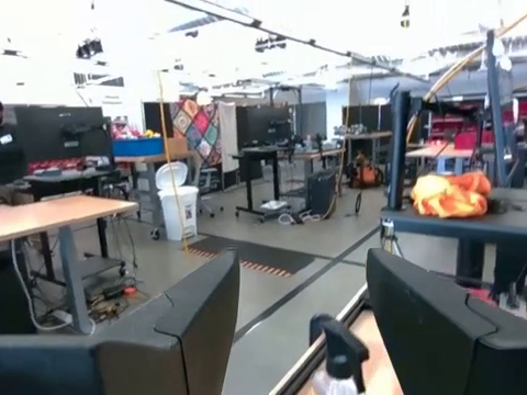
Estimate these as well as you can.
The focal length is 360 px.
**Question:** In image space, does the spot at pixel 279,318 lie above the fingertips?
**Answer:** No

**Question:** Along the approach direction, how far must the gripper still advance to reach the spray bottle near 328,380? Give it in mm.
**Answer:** 221 millimetres

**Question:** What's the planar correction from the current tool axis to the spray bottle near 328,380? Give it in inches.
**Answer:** Right 2.2 inches / down 11.1 inches

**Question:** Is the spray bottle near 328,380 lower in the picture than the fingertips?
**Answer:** Yes

